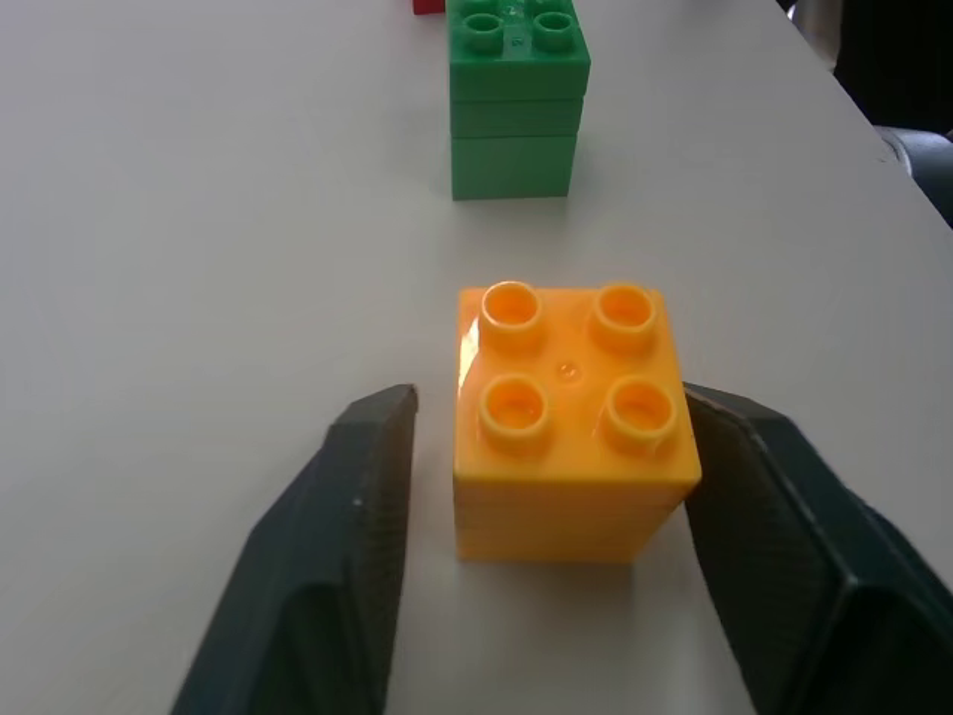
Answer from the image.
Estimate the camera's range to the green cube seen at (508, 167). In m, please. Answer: 0.150
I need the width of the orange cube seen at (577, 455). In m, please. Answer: 0.031
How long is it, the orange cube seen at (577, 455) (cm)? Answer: 4.4
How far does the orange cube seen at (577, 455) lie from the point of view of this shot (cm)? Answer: 7.6
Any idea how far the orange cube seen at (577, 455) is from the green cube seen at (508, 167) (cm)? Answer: 9.7
